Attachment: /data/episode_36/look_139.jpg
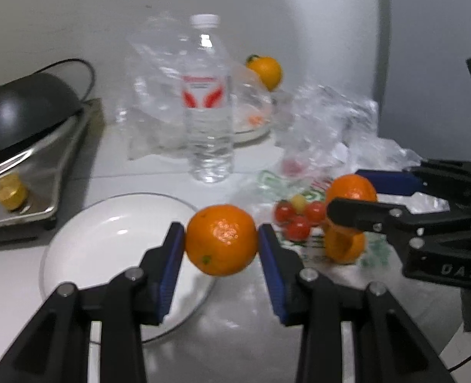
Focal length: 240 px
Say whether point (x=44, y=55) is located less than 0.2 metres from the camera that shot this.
No
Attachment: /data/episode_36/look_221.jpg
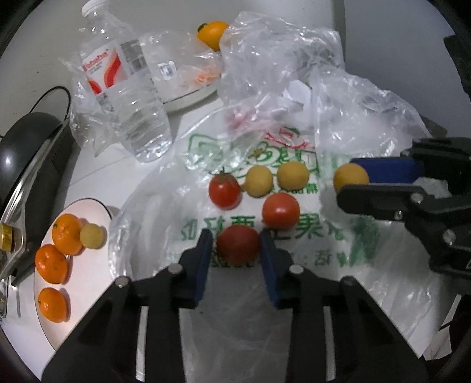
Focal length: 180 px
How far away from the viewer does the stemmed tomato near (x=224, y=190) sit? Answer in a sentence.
From the viewpoint of this photo, the stemmed tomato near (x=224, y=190) is 0.135 metres away.
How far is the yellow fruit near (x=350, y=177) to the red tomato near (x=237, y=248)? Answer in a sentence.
The vector from the yellow fruit near (x=350, y=177) to the red tomato near (x=237, y=248) has a length of 0.081 metres.
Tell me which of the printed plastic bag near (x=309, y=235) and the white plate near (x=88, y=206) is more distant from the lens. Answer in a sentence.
Of the printed plastic bag near (x=309, y=235) and the white plate near (x=88, y=206), the one with the larger depth is the white plate.
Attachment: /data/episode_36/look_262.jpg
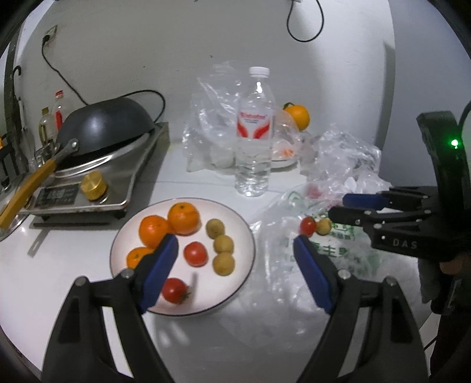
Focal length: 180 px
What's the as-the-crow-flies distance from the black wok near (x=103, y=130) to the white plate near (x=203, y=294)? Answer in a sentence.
The white plate near (x=203, y=294) lies at a distance from the black wok near (x=103, y=130) of about 0.361 metres.
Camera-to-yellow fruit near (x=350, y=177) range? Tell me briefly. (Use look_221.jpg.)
The depth of the yellow fruit near (x=350, y=177) is 0.092 metres.
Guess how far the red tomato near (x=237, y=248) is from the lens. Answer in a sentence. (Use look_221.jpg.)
Along the camera's viewing axis, the red tomato near (x=237, y=248) is 0.106 metres out.
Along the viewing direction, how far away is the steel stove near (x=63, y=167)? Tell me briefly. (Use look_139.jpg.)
The depth of the steel stove near (x=63, y=167) is 0.234 metres.
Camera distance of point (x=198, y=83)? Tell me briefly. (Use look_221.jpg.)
The z-distance from the camera to point (x=198, y=83) is 0.242 metres.
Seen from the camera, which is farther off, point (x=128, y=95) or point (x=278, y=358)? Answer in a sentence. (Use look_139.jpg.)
In terms of distance to the camera, between point (x=128, y=95) and point (x=278, y=358) the larger belongs to point (x=128, y=95).
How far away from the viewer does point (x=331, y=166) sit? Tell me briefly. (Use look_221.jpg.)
The depth of point (x=331, y=166) is 0.157 metres.
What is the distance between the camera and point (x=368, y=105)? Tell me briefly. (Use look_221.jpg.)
Measured from the camera, point (x=368, y=105) is 0.143 metres away.
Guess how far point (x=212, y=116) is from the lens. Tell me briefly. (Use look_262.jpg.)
The depth of point (x=212, y=116) is 0.341 metres.
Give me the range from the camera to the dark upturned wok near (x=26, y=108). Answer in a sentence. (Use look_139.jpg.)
The estimated depth of the dark upturned wok near (x=26, y=108) from the camera is 0.250 metres.
